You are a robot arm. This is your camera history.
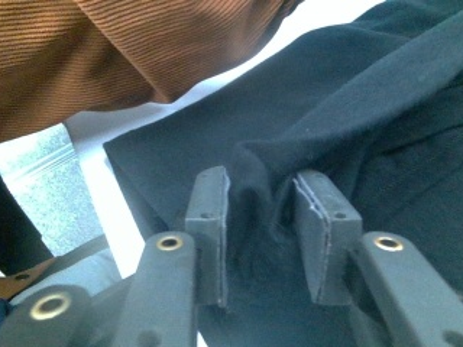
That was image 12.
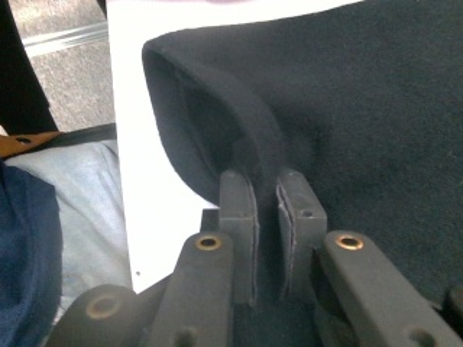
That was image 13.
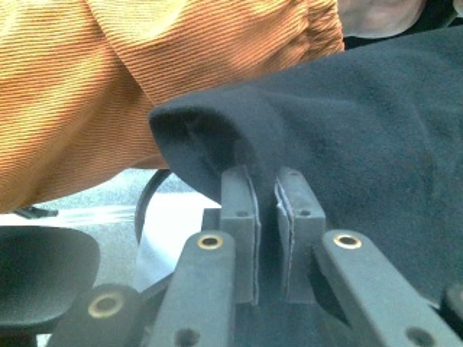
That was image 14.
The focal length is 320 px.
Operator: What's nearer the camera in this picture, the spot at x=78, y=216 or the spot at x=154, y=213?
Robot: the spot at x=154, y=213
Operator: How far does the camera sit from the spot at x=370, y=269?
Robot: 6.2 centimeters
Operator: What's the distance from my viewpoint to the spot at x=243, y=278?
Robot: 8.0 centimeters
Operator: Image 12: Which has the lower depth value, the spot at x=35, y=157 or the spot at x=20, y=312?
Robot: the spot at x=20, y=312
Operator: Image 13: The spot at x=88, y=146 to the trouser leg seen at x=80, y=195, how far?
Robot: 5.5 centimeters
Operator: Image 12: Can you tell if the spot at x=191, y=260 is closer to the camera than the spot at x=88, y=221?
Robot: yes
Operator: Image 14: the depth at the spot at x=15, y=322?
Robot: 21.2 centimeters
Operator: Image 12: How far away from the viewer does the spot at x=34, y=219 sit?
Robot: 108.1 centimeters
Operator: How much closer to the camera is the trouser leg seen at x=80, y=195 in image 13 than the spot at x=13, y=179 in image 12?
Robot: 97.0 centimeters
